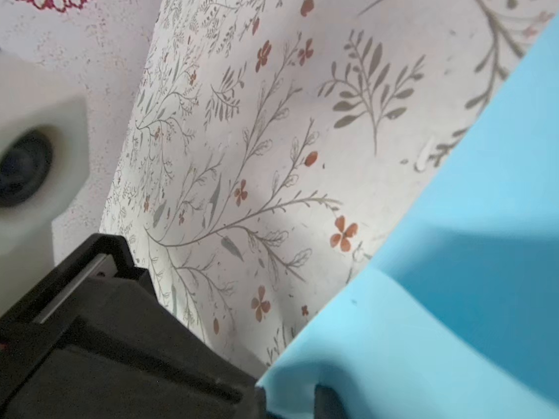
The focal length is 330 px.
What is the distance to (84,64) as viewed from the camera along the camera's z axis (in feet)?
1.78

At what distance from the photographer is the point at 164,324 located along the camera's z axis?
0.374 ft

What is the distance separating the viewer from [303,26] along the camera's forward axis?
6.70 inches

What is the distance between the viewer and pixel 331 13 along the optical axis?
153 millimetres

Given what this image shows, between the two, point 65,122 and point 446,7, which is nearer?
point 65,122

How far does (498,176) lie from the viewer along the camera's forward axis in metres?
0.07

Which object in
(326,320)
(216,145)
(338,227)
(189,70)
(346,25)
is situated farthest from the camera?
(189,70)

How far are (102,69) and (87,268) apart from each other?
1.722ft

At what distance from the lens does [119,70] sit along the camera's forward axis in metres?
0.57

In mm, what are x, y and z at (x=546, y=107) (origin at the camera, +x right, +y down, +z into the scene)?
(56, -20, 68)

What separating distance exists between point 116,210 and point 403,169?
438 millimetres

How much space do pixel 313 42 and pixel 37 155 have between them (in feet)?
0.42

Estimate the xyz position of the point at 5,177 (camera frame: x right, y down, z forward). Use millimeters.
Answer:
(-56, -6, 71)

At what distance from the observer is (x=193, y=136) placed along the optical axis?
27.2cm

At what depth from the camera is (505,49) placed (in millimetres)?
86

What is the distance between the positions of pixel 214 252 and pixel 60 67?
501 millimetres

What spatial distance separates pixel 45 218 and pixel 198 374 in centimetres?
6.0

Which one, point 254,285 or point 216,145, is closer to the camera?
point 254,285

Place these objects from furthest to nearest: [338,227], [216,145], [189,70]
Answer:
1. [189,70]
2. [216,145]
3. [338,227]

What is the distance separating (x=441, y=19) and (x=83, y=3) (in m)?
0.60

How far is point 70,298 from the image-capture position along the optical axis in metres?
0.12

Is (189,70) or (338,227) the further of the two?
(189,70)

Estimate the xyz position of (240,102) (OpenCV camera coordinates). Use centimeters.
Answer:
(-2.4, -6.3, 21.2)
